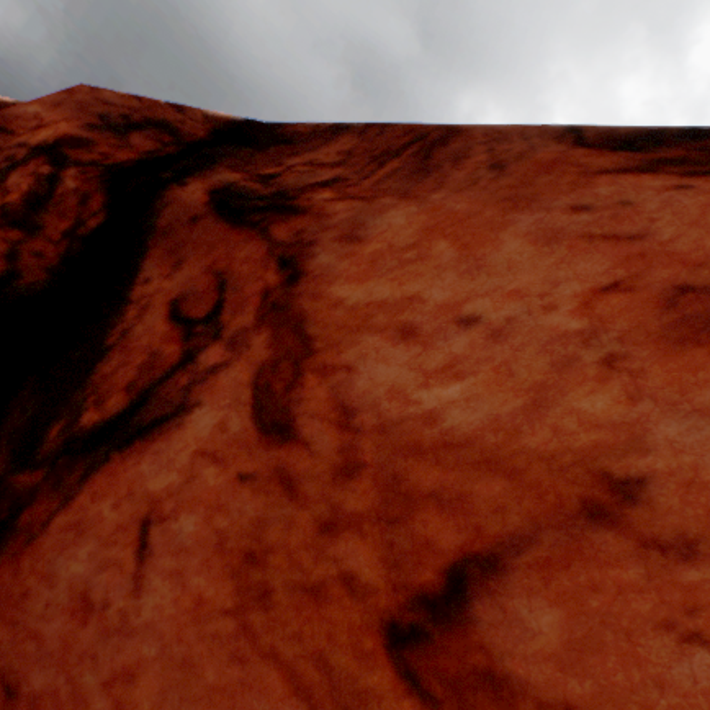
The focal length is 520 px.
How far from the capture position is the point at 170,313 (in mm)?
4444

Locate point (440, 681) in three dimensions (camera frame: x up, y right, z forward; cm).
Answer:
(-148, 39, 222)

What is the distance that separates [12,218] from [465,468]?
438 centimetres

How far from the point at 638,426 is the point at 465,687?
60.5 inches

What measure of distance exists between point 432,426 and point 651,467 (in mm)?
1093

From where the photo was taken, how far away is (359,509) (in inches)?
111

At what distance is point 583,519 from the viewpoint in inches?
95.9

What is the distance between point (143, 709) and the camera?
2.68 meters

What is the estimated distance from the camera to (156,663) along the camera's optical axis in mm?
2798

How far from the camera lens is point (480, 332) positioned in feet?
10.7

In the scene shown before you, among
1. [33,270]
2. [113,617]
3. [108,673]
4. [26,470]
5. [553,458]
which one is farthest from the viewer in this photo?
[33,270]

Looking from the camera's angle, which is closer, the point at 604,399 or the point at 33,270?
the point at 604,399

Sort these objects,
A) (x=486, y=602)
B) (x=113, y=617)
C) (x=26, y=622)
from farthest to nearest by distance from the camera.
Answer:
1. (x=26, y=622)
2. (x=113, y=617)
3. (x=486, y=602)

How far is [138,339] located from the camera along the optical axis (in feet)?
14.6

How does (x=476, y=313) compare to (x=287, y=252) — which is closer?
(x=476, y=313)

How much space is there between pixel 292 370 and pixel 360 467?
917 millimetres

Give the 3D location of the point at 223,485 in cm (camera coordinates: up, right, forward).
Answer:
(-84, -85, 327)

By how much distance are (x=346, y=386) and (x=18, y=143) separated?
428cm

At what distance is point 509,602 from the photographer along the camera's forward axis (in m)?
2.29

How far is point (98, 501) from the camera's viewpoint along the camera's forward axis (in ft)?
12.0

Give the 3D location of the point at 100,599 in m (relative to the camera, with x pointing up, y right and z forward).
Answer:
(-1.58, -1.65, 3.19)

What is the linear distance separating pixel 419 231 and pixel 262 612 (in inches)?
110

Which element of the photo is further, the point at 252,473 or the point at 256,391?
the point at 256,391
